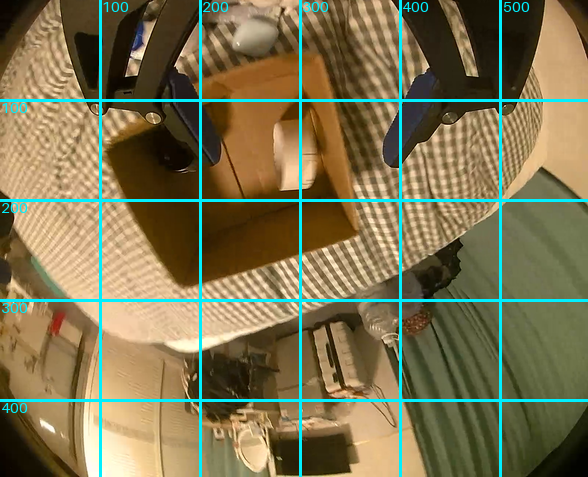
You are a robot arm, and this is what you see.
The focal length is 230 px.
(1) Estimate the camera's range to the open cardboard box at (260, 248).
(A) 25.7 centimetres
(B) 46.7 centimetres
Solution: (A) 25.7 centimetres
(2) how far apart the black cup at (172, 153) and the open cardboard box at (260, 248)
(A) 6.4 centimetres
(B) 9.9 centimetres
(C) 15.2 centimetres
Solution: (C) 15.2 centimetres
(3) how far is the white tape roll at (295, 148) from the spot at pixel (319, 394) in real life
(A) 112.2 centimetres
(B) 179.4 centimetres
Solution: (B) 179.4 centimetres
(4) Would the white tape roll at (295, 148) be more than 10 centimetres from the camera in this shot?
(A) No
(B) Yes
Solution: (B) Yes
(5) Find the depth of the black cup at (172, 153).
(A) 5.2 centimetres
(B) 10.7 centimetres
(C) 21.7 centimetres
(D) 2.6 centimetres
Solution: (C) 21.7 centimetres
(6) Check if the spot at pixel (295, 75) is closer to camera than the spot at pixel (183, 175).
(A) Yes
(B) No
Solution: (A) Yes
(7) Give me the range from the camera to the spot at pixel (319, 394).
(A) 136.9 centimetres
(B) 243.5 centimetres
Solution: (A) 136.9 centimetres
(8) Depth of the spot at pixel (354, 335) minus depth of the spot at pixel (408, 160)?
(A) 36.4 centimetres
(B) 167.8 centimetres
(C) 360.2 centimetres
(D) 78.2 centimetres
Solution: (B) 167.8 centimetres
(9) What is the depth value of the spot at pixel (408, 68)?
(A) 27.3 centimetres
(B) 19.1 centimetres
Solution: (B) 19.1 centimetres
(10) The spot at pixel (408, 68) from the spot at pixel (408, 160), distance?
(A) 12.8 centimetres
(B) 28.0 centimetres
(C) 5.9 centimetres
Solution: (A) 12.8 centimetres
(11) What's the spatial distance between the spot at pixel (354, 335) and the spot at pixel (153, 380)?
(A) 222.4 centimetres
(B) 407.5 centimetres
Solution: (A) 222.4 centimetres
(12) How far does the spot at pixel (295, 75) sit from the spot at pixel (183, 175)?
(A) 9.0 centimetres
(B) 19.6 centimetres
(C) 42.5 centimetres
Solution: (B) 19.6 centimetres
